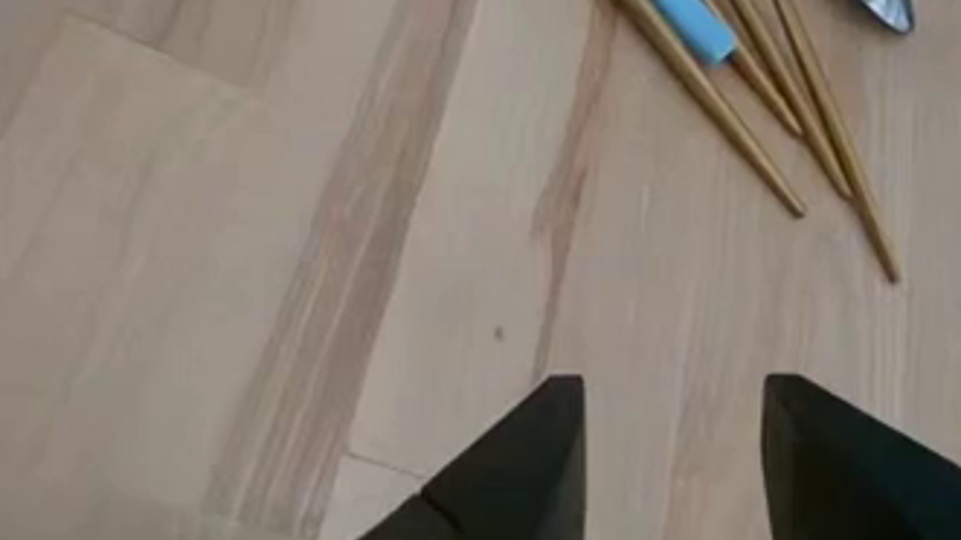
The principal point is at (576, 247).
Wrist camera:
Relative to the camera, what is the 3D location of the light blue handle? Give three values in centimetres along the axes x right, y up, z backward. (3.8, 7.4, -31.5)
